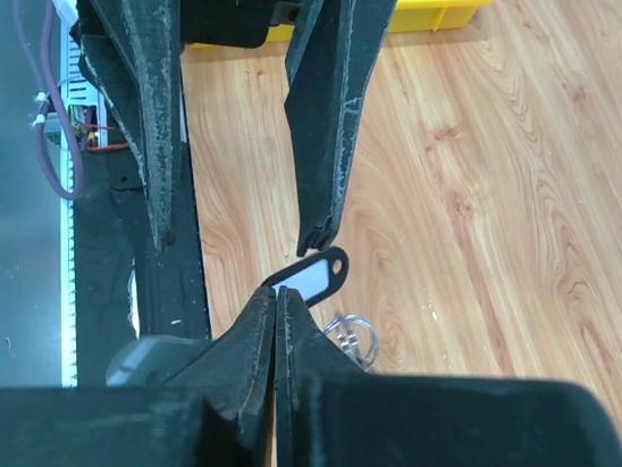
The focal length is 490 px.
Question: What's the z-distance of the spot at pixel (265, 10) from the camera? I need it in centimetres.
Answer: 15.7 centimetres.

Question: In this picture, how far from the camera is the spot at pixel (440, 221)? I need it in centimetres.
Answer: 51.4 centimetres.

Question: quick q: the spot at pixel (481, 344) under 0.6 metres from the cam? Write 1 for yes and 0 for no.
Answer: 1

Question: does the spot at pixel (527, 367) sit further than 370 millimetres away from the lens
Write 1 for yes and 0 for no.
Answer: 1

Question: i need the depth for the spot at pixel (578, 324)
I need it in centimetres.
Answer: 49.1 centimetres.

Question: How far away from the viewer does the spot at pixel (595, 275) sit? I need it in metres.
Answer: 0.514 metres.

